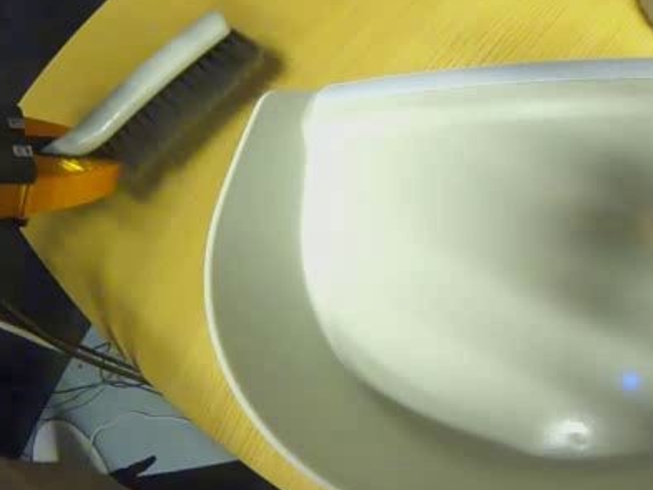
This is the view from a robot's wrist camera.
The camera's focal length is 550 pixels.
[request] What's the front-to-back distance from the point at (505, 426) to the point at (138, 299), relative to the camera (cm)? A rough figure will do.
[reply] Roughly 26 centimetres.
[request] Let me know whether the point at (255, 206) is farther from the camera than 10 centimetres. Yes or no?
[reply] Yes.
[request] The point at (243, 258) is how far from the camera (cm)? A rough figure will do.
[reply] Roughly 17 centimetres.
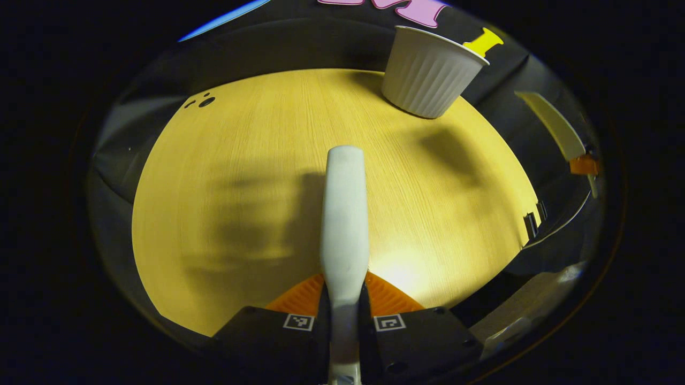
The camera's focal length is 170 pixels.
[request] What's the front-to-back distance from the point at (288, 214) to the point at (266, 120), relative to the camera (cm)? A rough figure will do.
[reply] Roughly 7 centimetres.
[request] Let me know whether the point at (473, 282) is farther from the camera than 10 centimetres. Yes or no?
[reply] Yes.
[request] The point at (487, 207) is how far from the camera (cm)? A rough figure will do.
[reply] Roughly 26 centimetres.
